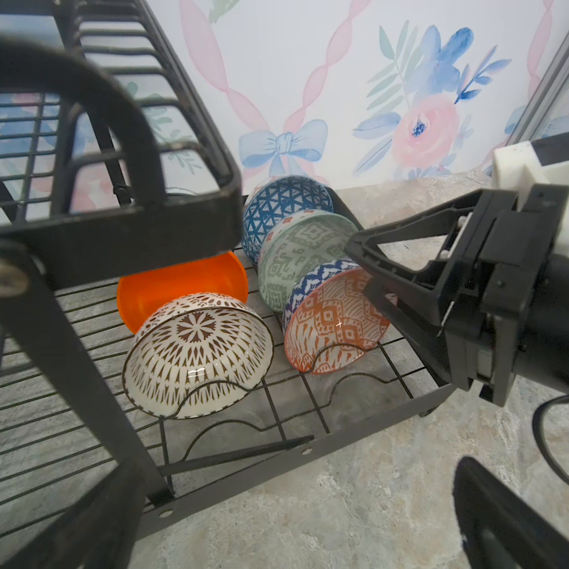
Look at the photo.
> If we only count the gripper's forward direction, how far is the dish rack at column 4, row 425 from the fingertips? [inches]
5.3in.
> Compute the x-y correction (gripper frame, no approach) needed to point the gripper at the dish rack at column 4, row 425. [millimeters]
Left 247mm; down 126mm.
